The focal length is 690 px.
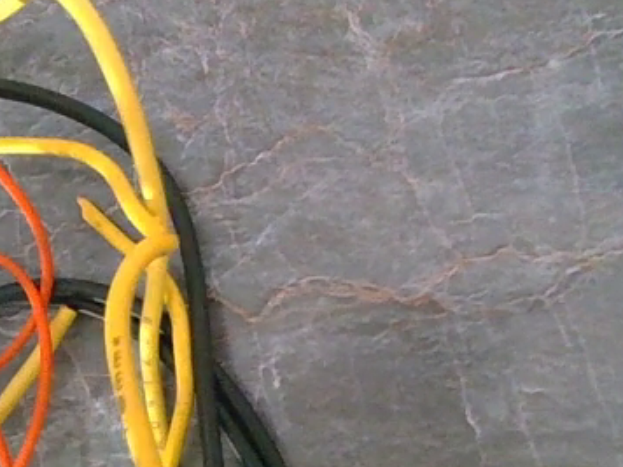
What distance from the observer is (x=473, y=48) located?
11.6 cm

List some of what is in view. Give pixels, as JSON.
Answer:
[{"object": "yellow cable", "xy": [104, 55]}]

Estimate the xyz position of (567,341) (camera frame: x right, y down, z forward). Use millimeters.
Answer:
(39, 17, 106)

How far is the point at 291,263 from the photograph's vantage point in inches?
4.49

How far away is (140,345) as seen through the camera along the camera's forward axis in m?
0.107

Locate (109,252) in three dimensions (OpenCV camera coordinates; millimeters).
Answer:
(-36, 3, 119)

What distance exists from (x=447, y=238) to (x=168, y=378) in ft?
0.167

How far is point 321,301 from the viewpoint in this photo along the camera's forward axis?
0.112 m

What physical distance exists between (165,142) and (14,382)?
0.163 ft

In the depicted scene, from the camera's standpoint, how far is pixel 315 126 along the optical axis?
0.387 feet

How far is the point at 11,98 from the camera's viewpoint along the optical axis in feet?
0.402

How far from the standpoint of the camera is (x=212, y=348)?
113mm

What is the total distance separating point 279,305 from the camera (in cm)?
11.3

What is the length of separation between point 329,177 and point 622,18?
0.052 m
